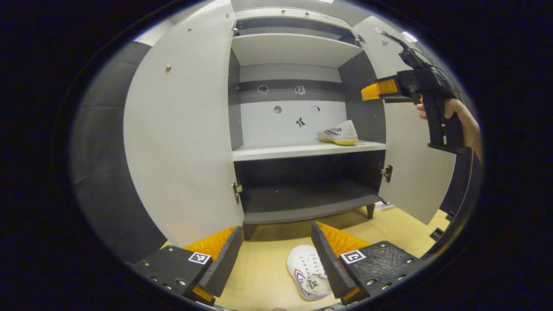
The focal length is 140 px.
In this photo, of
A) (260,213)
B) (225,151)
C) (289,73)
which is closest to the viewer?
(225,151)

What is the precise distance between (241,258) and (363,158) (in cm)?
62.1

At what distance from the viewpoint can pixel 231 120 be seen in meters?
0.396

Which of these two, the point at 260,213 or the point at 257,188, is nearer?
the point at 260,213

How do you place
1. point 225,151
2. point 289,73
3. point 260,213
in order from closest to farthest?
1. point 225,151
2. point 260,213
3. point 289,73

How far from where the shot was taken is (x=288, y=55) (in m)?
0.441

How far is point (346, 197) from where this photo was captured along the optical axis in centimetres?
43.2

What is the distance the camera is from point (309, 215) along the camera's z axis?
14.13 inches

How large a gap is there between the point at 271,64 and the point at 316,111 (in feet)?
1.070

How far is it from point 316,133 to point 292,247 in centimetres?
51.7

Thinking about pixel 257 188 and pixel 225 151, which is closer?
pixel 225 151

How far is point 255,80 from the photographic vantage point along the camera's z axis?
505 millimetres

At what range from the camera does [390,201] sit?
0.318m

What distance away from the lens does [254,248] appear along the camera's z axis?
359 millimetres

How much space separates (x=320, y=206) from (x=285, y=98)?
489 millimetres

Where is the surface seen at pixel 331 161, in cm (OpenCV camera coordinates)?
(26.2, 2.4, 61.6)

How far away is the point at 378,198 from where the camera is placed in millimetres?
371

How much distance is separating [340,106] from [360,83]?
171mm

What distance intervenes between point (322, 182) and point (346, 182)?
4.30 inches

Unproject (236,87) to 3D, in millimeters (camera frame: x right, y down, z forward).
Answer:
(-149, -297, 437)

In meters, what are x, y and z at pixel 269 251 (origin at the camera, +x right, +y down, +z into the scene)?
(-0.020, 0.342, 0.346)

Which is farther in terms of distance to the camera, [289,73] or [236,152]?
[289,73]

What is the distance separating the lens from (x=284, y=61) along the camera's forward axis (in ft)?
1.605
